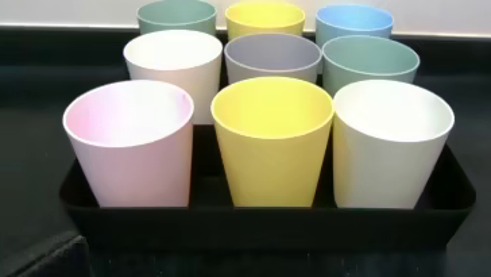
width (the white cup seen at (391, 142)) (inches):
2.6
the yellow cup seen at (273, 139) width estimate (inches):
2.6
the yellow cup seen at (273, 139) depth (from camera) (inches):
9.7
